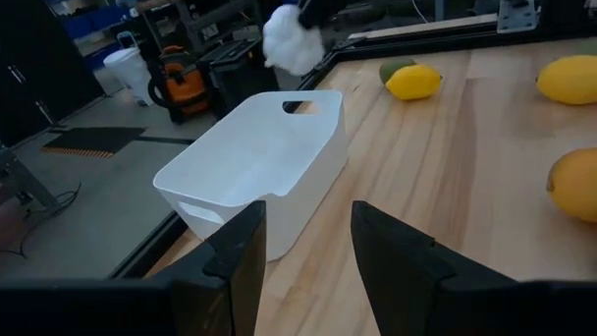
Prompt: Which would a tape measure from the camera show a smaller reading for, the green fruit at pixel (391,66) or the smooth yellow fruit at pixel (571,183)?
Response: the smooth yellow fruit

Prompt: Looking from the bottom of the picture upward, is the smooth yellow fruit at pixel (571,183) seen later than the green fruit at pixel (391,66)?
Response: no

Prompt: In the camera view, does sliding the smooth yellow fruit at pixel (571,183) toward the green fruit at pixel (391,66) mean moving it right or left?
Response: left

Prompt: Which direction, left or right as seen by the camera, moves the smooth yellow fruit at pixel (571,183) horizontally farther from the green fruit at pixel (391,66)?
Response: right

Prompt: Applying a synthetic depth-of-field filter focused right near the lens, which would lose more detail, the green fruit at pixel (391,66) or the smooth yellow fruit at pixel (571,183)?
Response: the green fruit

